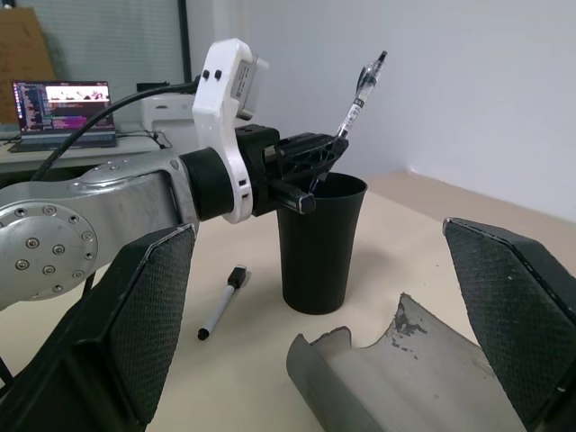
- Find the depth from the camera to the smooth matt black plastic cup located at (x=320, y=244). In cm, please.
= 29.2
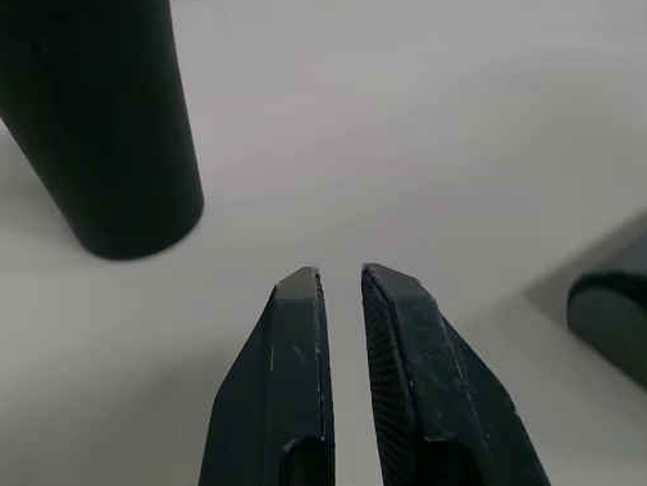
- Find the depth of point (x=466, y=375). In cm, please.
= 6.7
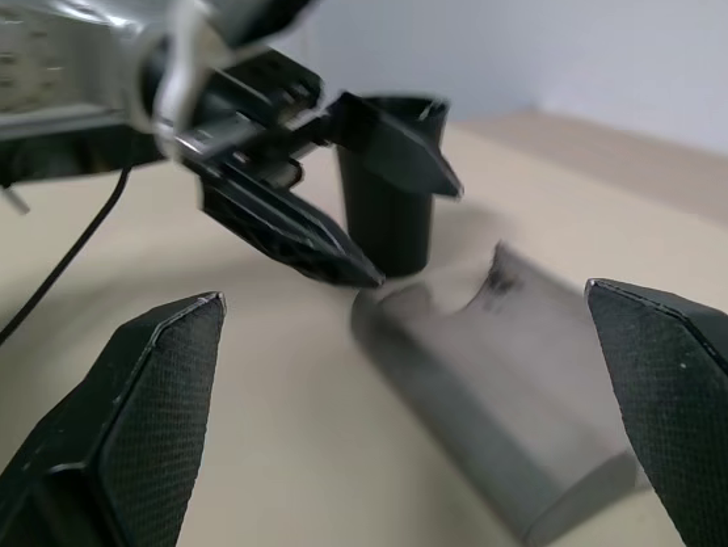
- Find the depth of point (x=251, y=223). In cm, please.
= 19.2
